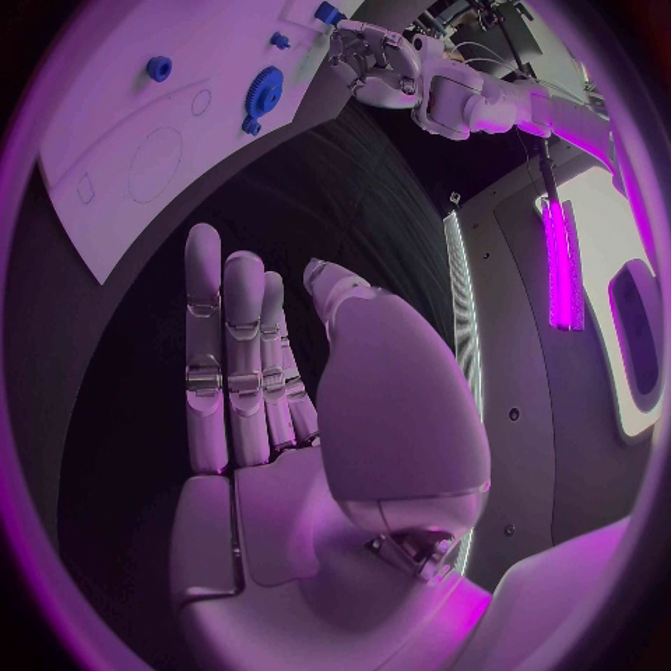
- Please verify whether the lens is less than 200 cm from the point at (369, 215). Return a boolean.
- True
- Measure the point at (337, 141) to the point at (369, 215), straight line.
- Somewhere around 53 cm.
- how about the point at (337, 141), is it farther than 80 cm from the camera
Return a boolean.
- True
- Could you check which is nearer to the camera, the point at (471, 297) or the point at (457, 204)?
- The point at (471, 297) is closest.
